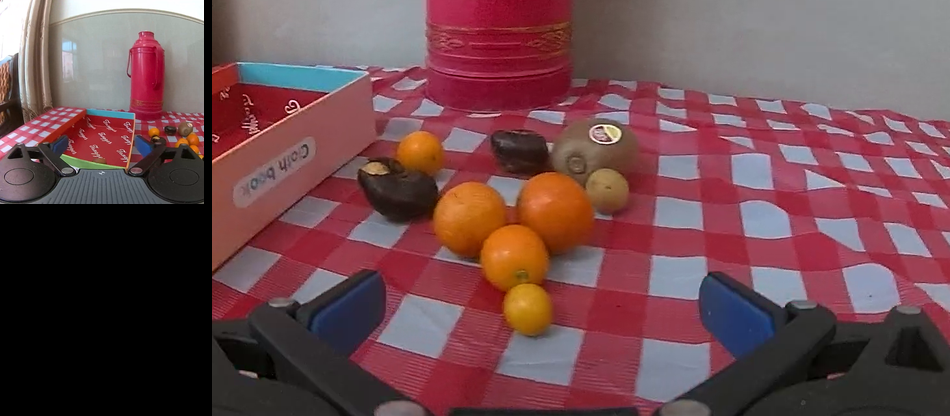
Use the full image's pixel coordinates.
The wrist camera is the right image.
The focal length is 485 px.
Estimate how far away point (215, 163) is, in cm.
21.4
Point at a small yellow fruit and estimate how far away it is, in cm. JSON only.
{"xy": [529, 309], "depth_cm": 19.4}
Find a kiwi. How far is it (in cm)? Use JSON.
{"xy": [596, 145], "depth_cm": 29.4}
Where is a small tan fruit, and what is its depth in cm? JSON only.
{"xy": [607, 191], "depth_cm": 27.8}
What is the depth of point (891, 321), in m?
0.07
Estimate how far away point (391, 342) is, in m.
0.19
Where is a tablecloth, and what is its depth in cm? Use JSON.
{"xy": [849, 240], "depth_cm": 25.8}
